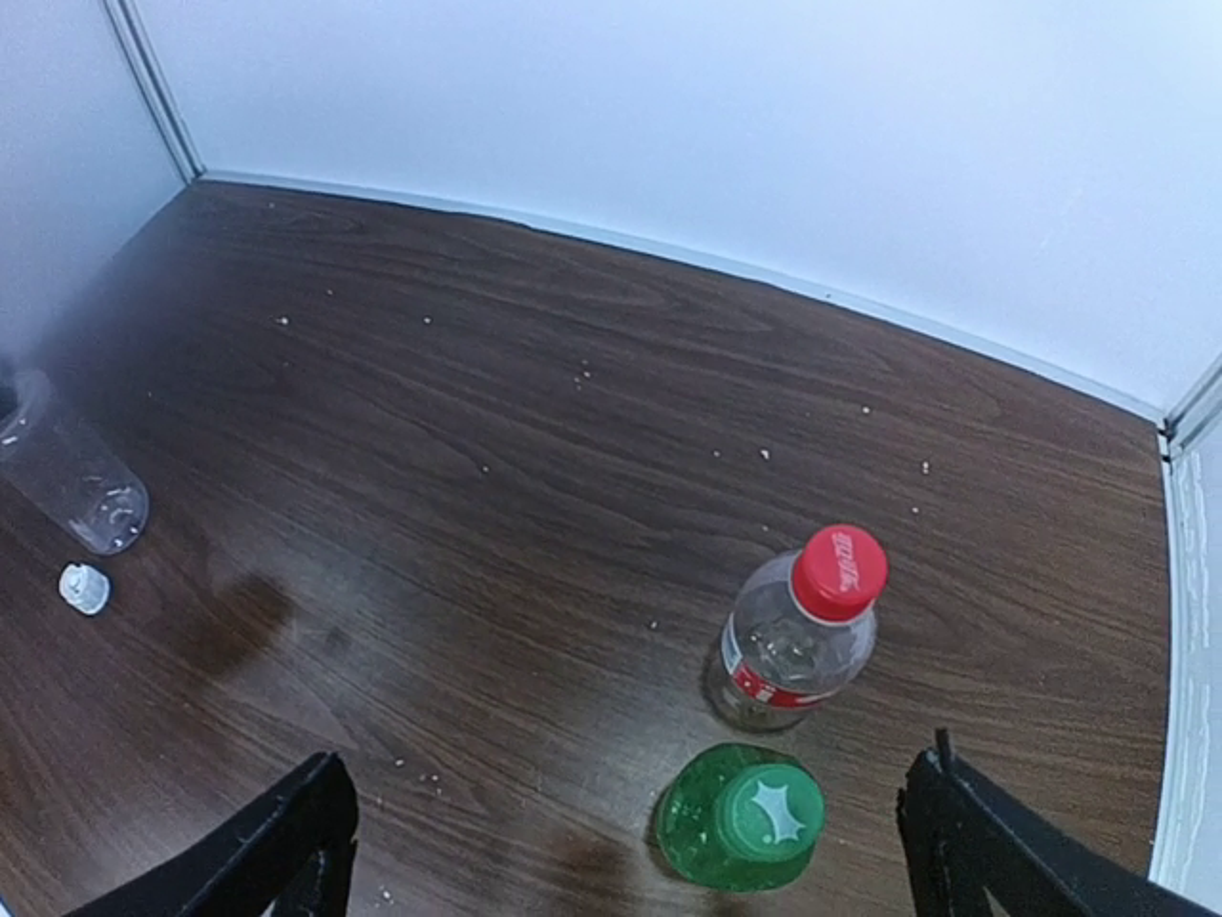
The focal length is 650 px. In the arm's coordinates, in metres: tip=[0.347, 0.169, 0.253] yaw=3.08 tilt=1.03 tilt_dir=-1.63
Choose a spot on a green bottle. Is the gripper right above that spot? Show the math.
Green bottle: at (739, 812)
Going straight down, the gripper lands at: (643, 838)
Gap right in the image ≈ 0.029 m
Gap up in the image ≈ 0.002 m
Image right, in the arm's axes = (cos(yaw), sin(yaw)) = (cos(3.08), sin(3.08)) = (-0.998, 0.062)
Image up, in the arm's axes = (-sin(yaw), cos(yaw)) = (-0.062, -0.998)
Move = gap right × image right + gap up × image up = 0.029 × (-0.998, 0.062) + 0.002 × (-0.062, -0.998) = (-0.029, 0.000) m
Target = tip + move = (0.347, 0.169) + (-0.029, 0.000) = (0.318, 0.169) m
Length of the move = √((-0.029)² + 0.000²) = 0.029 m
Lined up (within 0.02 m)? 0.029 ≥ 0.02, so no
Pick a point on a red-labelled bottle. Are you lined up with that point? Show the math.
Red-labelled bottle: at (799, 629)
Going straight down, the gripper lands at: (643, 838)
Gap right in the image ≈ 0.059 m
Gap up in the image ≈ 0.068 m
Image right, in the arm's axes = (cos(yaw), sin(yaw)) = (cos(3.08), sin(3.08)) = (-0.998, 0.062)
Image up, in the arm's axes = (-sin(yaw), cos(yaw)) = (-0.062, -0.998)
Move = gap right × image right + gap up × image up = 0.059 × (-0.998, 0.062) + 0.068 × (-0.062, -0.998) = (-0.063, -0.064) m
Target = tip + move = (0.347, 0.169) + (-0.063, -0.064) = (0.284, 0.105) m
Length of the move = √((-0.063)² + (-0.064)²) = 0.090 m
Lined up (within 0.02 m)? 0.090 ≥ 0.02, so no
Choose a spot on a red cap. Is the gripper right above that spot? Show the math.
Red cap: at (842, 564)
Going straight down, the gripper lands at: (643, 838)
Gap right in the image ≈ 0.069 m
Gap up in the image ≈ 0.077 m
Image right, in the arm's axes = (cos(yaw), sin(yaw)) = (cos(3.08), sin(3.08)) = (-0.998, 0.062)
Image up, in the arm's axes = (-sin(yaw), cos(yaw)) = (-0.062, -0.998)
Move = gap right × image right + gap up × image up = 0.069 × (-0.998, 0.062) + 0.077 × (-0.062, -0.998) = (-0.074, -0.073) m
Target = tip + move = (0.347, 0.169) + (-0.074, -0.073) = (0.273, 0.096) m
Length of the move = √((-0.074)² + (-0.073)²) = 0.104 m
Lined up (within 0.02 m)? 0.104 ≥ 0.02, so no
